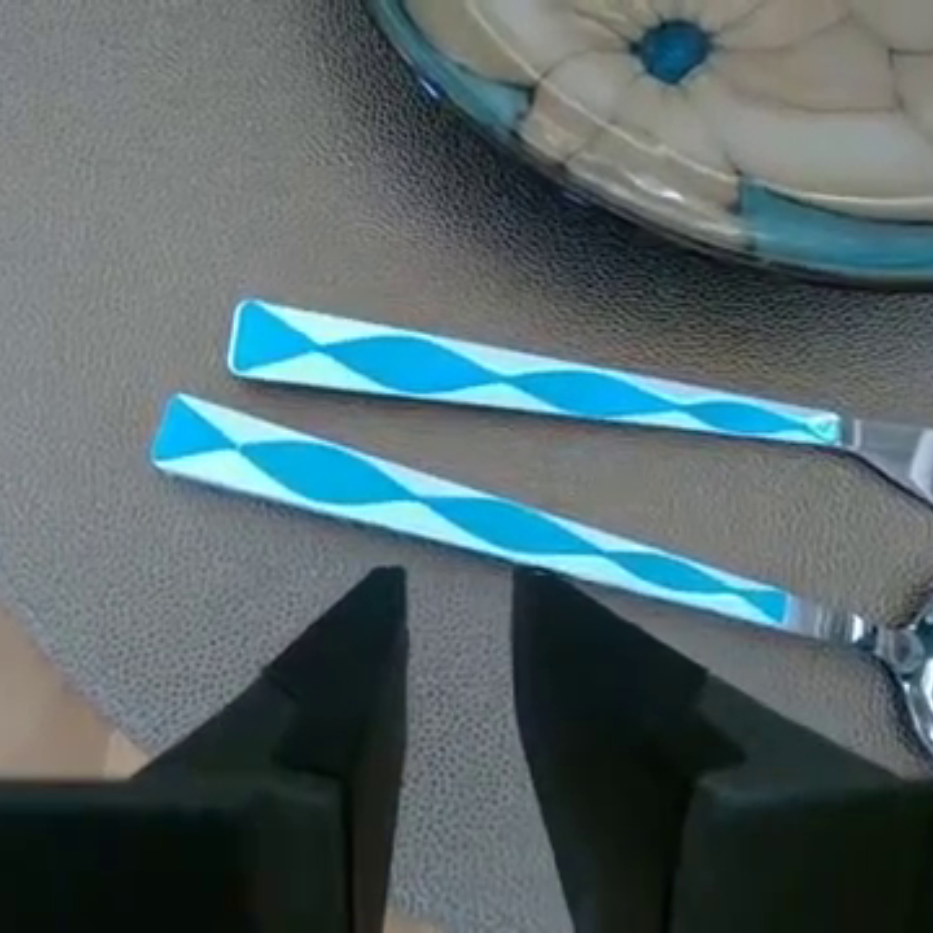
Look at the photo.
Is the knife at column 545, row 390 past the 12 centimetres mark from the gripper's fingertips when measured in a straight line?
Nope.
Is the spoon at column 465, row 509 within reach for the gripper fingertips if they can only go 10 centimetres in a straight line?
Yep.
